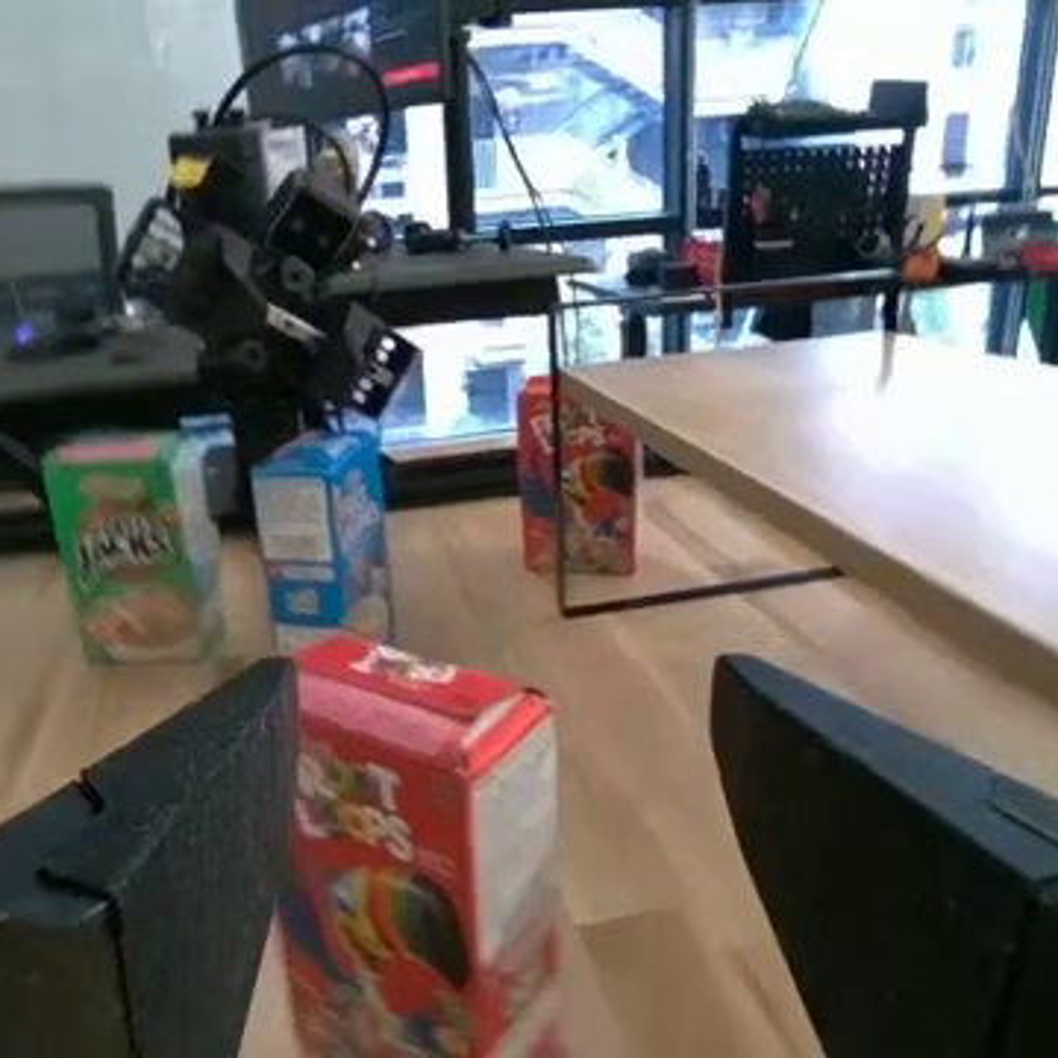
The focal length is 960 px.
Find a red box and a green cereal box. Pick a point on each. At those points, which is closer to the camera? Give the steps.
Red box: pixel (589, 545), depth: about 60.4 cm
Green cereal box: pixel (136, 533), depth: about 51.8 cm
Comparison: 51.8 < 60.4
Closer: green cereal box
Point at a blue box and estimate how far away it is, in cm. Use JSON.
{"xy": [321, 474], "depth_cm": 45.1}
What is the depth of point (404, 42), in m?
1.131
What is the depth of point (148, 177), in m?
3.094
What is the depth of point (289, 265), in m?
0.563
